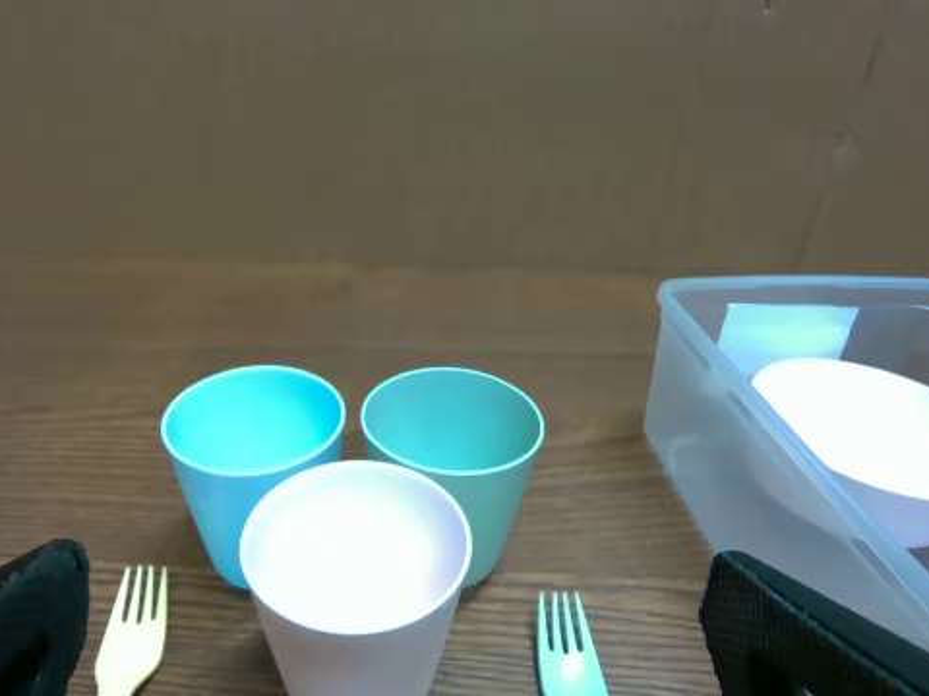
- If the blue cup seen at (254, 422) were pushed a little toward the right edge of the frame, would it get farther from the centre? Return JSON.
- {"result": "no"}
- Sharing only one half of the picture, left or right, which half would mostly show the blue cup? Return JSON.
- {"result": "left"}
